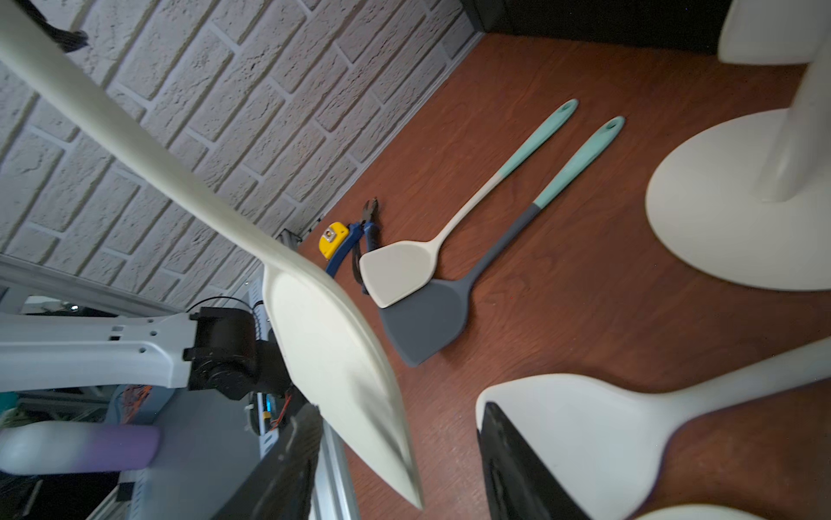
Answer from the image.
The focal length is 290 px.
How far is the teal handle at <604, 136> from the end effector fingertips?
323 mm.
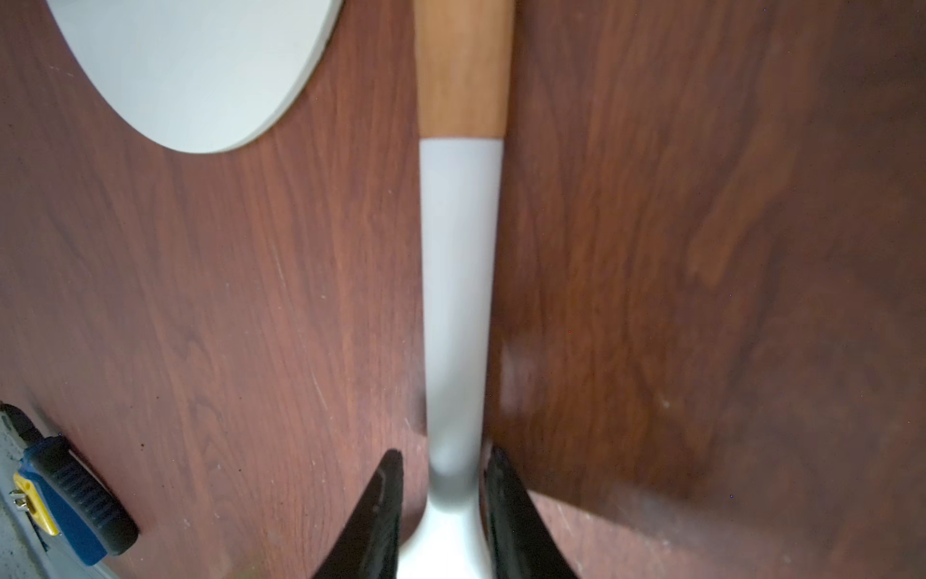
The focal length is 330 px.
How far is the handle at <464, 31> from the end effector fingertips?
100 mm.
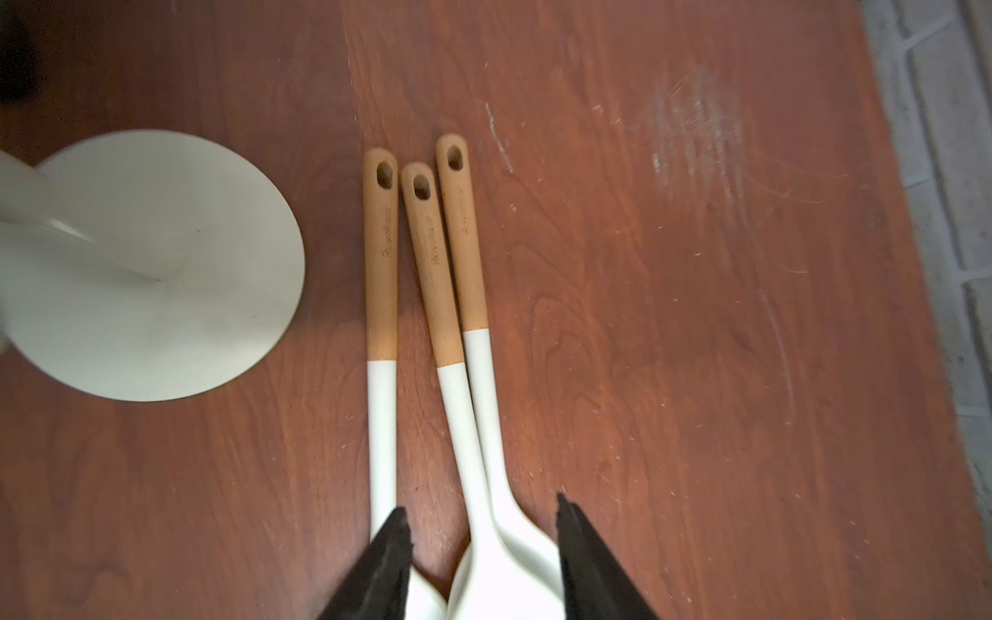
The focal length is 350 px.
How far is the handle at <418, 177> from the end effector fingertips?
196 mm.
